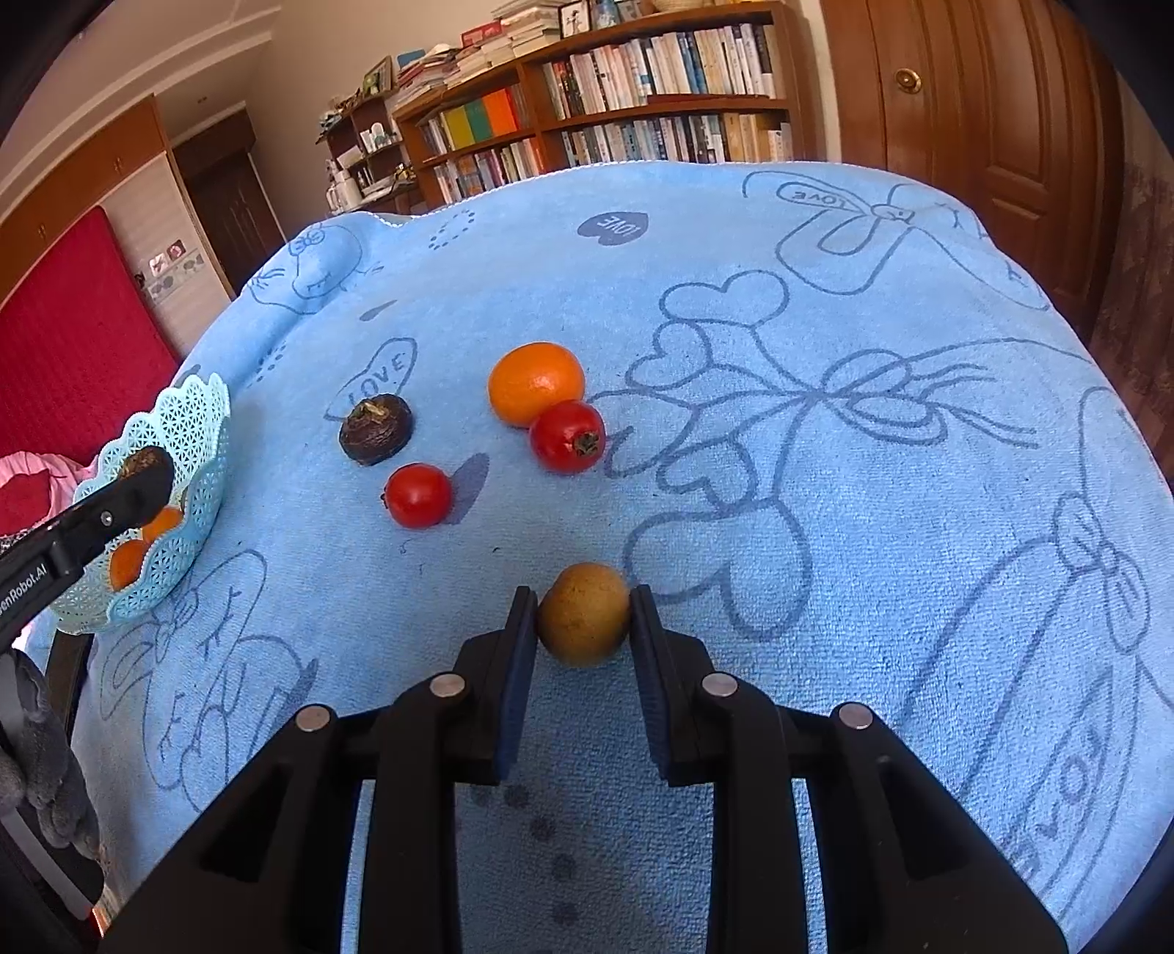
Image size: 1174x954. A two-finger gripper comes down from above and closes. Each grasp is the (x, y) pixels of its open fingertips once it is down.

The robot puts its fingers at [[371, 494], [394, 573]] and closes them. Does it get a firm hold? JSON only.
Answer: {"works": false, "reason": "slips"}

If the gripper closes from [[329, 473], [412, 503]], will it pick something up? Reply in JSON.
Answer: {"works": false, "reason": "finger_hits_object"}

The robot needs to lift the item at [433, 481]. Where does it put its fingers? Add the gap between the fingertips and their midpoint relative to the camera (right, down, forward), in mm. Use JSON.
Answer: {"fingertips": [[360, 548], [485, 452]], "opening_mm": 66, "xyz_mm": [-66, 7, 177]}

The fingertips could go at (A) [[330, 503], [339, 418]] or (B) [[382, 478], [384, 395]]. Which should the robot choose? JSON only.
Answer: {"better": "B", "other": "slips"}

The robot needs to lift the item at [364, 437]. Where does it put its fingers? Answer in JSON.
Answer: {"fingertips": [[374, 487], [385, 390]]}

